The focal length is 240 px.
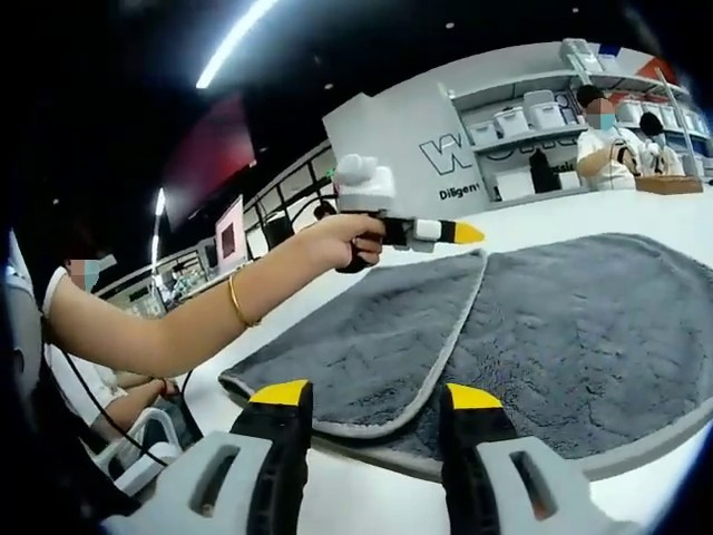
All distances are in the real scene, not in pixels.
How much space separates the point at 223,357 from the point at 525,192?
248.0 cm

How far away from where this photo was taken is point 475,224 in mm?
735

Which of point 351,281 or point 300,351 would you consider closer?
point 300,351

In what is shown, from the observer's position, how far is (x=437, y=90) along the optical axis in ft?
6.872

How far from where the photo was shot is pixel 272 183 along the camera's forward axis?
15.092 ft

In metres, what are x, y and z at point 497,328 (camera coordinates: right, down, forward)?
(0.097, 0.037, 0.157)

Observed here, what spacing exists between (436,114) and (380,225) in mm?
2852

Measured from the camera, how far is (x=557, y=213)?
478 millimetres

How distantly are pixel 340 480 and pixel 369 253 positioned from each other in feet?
0.819

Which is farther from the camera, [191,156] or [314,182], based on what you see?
[314,182]

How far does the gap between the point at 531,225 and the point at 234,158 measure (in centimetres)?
90.0

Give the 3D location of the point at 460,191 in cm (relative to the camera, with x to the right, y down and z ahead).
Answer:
(108.2, -103.3, 249.4)

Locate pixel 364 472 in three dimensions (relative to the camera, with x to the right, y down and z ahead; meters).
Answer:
(-0.002, 0.098, 0.090)

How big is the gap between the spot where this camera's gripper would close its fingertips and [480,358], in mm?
62

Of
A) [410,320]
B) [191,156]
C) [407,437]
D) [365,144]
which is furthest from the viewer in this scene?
[365,144]

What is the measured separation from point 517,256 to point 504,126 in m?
2.034

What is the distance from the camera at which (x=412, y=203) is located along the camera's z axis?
2.823m

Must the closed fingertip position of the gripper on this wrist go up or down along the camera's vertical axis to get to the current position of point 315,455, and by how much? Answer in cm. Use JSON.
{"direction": "down", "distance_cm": 4.9}

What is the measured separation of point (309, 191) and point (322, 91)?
2209 millimetres

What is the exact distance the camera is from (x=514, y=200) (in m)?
1.790

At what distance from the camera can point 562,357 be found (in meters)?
0.099

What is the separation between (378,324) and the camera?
229mm

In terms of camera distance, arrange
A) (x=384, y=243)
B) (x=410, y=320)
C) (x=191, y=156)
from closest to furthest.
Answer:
1. (x=410, y=320)
2. (x=384, y=243)
3. (x=191, y=156)

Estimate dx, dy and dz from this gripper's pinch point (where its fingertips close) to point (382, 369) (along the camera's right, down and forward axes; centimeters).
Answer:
(-0.2, 0.7, 2.6)

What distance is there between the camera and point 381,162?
8.709 feet

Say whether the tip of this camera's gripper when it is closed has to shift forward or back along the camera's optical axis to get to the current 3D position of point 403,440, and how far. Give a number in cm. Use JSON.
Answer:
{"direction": "back", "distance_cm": 3.1}
